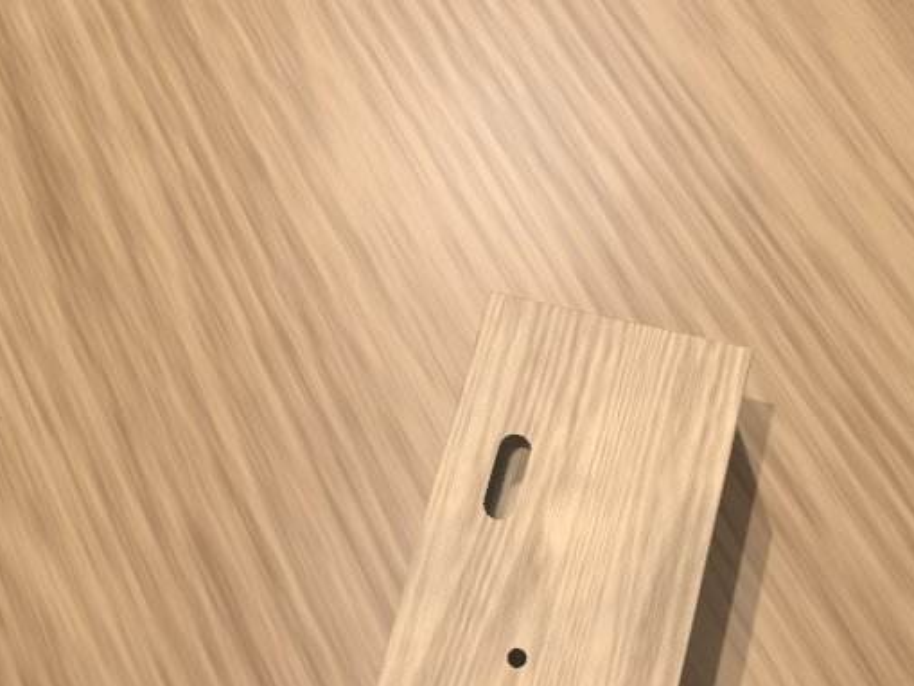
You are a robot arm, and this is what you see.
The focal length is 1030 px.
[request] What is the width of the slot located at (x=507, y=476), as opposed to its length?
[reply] about 1.2 centimetres
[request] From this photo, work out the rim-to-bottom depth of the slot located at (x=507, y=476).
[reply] about 1.8 centimetres
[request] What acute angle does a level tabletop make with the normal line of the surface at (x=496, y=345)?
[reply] about 90 deg
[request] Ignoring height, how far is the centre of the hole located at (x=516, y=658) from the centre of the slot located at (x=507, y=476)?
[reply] about 6.2 centimetres
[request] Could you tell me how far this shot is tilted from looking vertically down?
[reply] about 22 deg
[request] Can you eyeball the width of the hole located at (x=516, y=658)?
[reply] about 0.7 centimetres
